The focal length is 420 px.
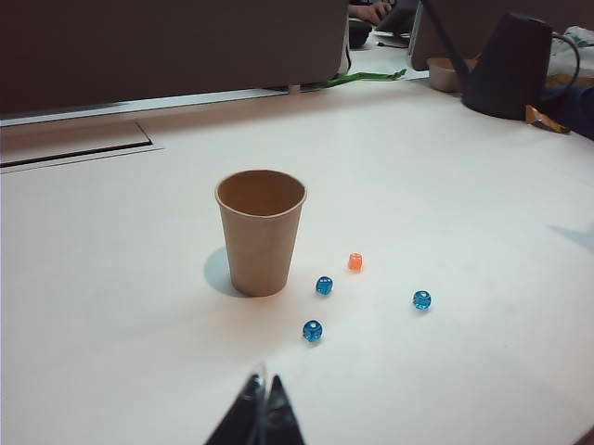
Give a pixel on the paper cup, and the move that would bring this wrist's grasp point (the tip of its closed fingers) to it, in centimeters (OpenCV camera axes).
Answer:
[260,230], offset (-2.4, -3.3, 22.1)

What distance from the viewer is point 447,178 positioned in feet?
1.951

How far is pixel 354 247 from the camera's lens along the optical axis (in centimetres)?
44.3

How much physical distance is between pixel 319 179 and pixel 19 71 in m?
0.442

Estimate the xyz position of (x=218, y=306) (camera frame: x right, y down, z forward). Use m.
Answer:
(-0.073, 0.070, 0.358)

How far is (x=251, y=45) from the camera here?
745 millimetres

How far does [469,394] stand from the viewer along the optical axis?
12.07 inches

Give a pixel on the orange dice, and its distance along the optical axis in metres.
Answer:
(354, 261), 0.410 metres

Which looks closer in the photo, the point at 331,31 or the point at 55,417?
the point at 55,417

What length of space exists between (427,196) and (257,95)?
0.430 metres

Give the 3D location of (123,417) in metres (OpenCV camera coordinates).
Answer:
(-0.116, 0.125, 0.272)

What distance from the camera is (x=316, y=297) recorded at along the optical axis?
37.6 cm

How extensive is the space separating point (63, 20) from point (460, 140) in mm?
625

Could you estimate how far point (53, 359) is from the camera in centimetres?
30.4

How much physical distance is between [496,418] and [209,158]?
458mm

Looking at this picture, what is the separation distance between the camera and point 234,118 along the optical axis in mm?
720

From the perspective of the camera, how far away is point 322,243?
444mm

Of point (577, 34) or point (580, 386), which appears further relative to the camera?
point (577, 34)

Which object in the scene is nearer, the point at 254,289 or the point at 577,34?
the point at 254,289
